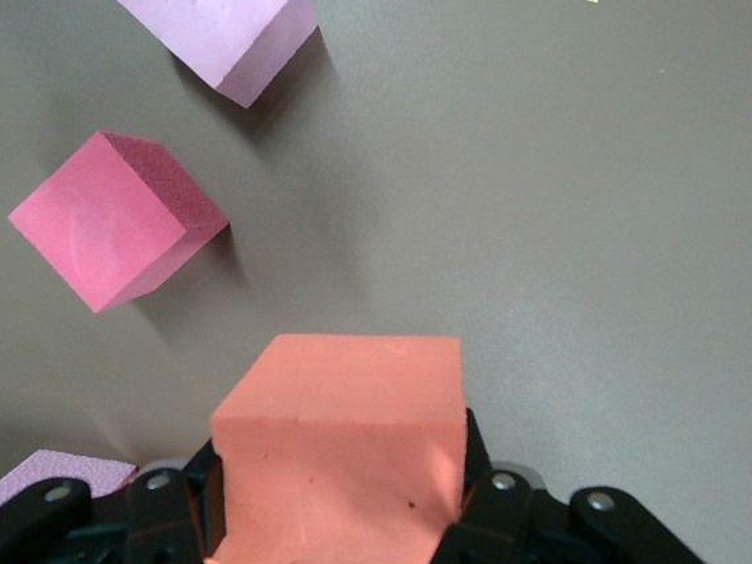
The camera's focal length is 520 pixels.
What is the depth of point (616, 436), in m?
0.304
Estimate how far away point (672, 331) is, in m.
0.296
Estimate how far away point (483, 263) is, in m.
0.292
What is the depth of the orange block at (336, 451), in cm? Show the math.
Physical size ≈ 5.9 cm
Opposite edges: (218, 451), (464, 451)
Size in pixels = 464 - 218 = 246 px
Depth = focal length · physical size / size in pixels = 520 · 5.9 / 246 = 12.5 cm
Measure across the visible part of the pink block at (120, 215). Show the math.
Physical size ≈ 8.1 cm
Opposite edges: (58, 273), (178, 163)
Size in pixels = √((178 - 58)² + (273 - 163)²) = 163 px
